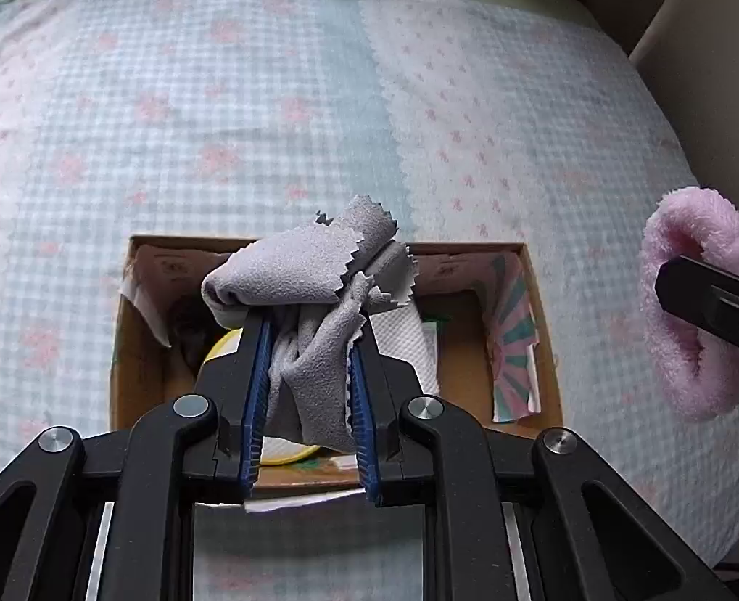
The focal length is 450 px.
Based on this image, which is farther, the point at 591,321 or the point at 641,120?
the point at 641,120

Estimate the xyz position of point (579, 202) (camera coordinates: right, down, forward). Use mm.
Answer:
(271, -111, 517)

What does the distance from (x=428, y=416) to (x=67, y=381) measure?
378 mm

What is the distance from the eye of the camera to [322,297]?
0.11 m

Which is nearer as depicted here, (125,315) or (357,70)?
(125,315)

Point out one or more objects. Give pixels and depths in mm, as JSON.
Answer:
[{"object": "bed", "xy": [19, 173], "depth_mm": 373}, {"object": "open cardboard box", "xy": [545, 340], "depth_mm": 341}, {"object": "white cloth", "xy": [407, 340], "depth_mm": 356}]

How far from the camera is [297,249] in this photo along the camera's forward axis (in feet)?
0.38

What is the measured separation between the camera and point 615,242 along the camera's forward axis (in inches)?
20.02

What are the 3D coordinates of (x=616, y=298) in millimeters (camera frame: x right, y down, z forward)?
(298, 11, 484)

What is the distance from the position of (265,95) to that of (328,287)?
443mm

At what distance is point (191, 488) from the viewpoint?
7.1 cm

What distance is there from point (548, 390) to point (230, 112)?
0.43 meters

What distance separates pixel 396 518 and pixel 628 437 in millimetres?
273

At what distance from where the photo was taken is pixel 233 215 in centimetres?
42.0

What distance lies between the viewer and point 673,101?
0.74m

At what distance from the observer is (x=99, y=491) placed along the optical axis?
6.7 centimetres

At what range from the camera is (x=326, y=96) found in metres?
0.49

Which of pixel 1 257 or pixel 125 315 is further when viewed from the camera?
pixel 1 257
